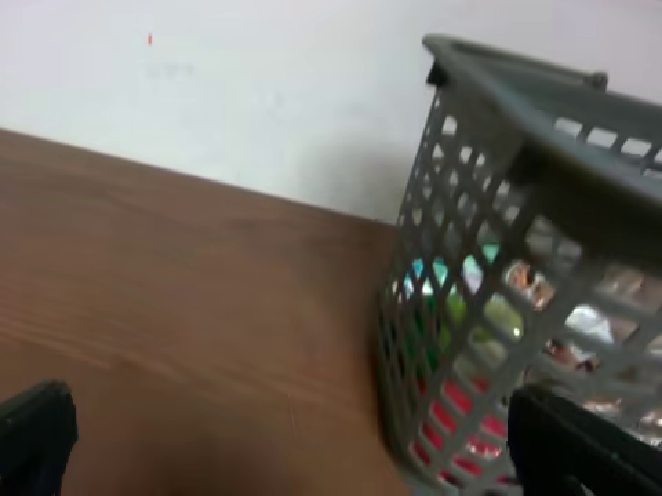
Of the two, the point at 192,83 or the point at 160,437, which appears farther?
the point at 192,83

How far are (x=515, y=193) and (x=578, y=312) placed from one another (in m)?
0.06

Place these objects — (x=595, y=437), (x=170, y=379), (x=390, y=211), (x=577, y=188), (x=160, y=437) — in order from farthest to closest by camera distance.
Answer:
(x=390, y=211)
(x=170, y=379)
(x=160, y=437)
(x=577, y=188)
(x=595, y=437)

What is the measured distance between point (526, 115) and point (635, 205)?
0.196 feet

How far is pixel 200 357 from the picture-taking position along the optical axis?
381 mm

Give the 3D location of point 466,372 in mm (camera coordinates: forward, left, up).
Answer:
(261, -76, -71)

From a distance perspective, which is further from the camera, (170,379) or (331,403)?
(331,403)

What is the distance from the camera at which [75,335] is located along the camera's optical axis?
35.7 cm

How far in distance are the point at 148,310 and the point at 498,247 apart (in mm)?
313

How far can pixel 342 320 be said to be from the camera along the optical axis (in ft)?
1.56

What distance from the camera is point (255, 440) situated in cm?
33.4

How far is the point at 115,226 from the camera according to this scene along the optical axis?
48.9 centimetres

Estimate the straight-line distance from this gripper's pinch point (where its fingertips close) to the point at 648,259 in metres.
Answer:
0.15

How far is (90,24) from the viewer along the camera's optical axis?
523 mm

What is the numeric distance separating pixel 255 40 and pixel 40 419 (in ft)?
1.79

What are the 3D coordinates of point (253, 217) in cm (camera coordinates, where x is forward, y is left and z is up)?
(59.2, 10.5, 4.1)

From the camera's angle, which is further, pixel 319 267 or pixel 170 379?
pixel 319 267

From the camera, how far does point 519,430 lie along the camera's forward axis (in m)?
0.09

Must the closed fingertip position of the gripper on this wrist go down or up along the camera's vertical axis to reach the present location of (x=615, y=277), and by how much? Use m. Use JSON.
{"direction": "up", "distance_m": 0.022}

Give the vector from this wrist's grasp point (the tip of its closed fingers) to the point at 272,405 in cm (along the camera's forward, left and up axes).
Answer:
(26.9, 3.9, -9.6)

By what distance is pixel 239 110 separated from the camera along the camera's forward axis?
1.934 feet

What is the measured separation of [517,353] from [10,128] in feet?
2.27

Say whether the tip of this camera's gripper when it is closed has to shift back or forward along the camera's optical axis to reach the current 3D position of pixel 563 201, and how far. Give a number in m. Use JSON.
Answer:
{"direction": "forward", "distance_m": 0.093}

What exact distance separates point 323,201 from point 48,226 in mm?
364

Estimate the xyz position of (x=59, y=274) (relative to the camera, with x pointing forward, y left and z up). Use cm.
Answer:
(40.5, 26.0, -2.6)

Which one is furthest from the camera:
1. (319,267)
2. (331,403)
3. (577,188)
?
(319,267)

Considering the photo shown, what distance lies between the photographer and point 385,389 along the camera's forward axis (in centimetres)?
38.9
